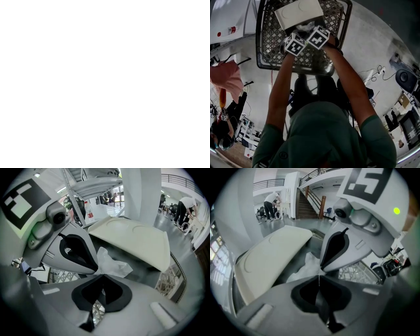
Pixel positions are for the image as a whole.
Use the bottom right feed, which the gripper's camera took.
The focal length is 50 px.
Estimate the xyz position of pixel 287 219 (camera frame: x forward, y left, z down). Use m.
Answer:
(1.920, 1.369, -1.551)

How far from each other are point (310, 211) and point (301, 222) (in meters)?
1.484

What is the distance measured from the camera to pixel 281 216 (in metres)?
1.895

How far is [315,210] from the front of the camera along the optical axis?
2.851m

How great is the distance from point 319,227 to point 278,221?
6.163ft

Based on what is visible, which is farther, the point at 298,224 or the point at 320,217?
the point at 320,217

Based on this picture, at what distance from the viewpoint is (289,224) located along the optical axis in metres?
1.458

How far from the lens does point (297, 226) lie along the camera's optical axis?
145.4 cm

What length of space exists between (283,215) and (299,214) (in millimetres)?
1452

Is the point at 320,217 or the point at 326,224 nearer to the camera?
the point at 326,224

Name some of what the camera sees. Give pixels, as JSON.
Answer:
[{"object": "person", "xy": [270, 203]}, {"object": "white wrapping", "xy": [305, 266]}]

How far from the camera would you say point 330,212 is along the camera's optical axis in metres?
3.045

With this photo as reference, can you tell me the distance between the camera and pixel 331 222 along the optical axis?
2609 mm

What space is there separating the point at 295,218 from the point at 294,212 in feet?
0.822

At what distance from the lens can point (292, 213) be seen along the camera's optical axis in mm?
1713

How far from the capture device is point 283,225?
138.1cm

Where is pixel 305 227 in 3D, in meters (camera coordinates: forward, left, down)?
(1.488, 0.354, -0.784)
